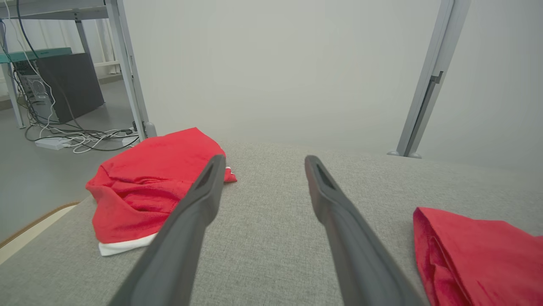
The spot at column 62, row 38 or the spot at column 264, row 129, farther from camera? spot at column 62, row 38
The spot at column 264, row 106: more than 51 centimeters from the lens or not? Yes
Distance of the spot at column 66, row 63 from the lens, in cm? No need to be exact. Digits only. 144
